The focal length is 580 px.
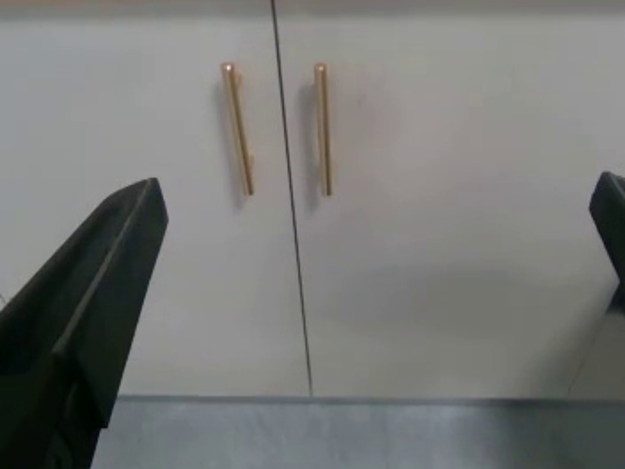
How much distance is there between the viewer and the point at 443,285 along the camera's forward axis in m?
0.738

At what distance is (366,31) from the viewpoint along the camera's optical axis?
19.63 inches

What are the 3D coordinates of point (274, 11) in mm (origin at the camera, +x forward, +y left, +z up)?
(493, 33, 191)

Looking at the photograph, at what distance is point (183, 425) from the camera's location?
3.383 feet

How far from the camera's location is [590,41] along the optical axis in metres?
0.496

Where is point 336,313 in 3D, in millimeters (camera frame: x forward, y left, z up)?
(787, -32, -106)

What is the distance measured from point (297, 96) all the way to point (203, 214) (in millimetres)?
194

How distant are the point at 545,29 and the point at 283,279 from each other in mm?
421

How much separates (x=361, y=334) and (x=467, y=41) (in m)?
0.453

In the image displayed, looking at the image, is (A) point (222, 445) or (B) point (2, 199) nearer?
(B) point (2, 199)

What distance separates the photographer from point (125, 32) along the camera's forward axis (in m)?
0.514

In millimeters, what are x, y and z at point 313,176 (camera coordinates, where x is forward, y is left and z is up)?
(621, 0, 62)

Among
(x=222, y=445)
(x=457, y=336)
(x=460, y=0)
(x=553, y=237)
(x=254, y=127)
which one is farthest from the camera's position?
(x=222, y=445)

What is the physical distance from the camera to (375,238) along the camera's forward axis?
0.683m

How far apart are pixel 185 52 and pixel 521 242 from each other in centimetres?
43.0

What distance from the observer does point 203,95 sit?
55.5cm

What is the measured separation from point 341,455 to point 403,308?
0.348 meters

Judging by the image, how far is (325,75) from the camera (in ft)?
1.682

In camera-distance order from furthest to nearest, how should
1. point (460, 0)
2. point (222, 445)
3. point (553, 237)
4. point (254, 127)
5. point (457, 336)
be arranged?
point (222, 445)
point (457, 336)
point (553, 237)
point (254, 127)
point (460, 0)

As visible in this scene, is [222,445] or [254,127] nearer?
[254,127]

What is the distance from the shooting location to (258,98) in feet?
1.821

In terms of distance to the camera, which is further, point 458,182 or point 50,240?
point 50,240

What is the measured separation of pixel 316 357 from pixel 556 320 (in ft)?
1.132
